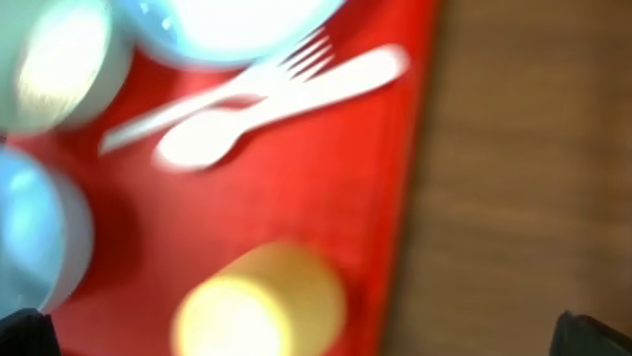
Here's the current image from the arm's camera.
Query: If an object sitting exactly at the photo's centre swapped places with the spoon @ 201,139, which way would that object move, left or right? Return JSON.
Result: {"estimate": "left"}
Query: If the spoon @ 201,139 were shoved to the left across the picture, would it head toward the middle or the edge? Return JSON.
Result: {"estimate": "the edge"}
